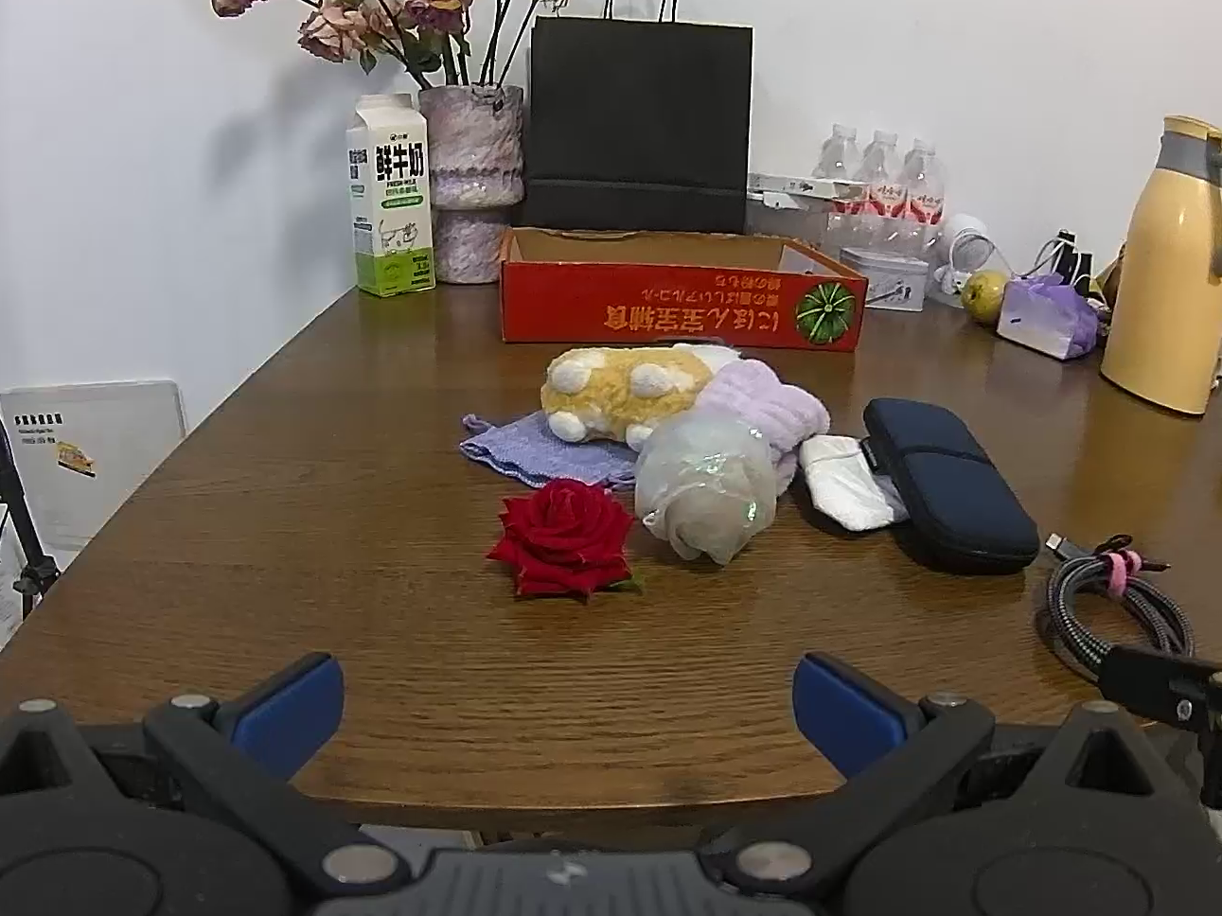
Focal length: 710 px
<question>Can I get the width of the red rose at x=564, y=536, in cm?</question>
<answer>About 5.5 centimetres across.</answer>
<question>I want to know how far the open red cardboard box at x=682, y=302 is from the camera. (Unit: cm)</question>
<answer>Around 58.6 centimetres.</answer>
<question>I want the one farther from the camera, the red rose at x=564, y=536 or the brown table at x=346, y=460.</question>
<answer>Farther: the brown table</answer>
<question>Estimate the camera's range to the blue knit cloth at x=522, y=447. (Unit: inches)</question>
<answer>Roughly 15.7 inches from the viewpoint.</answer>
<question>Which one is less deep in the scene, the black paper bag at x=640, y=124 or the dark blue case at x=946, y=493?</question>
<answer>The dark blue case is closer.</answer>
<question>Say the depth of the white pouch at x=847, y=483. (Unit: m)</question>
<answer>Its depth is about 0.349 metres.</answer>
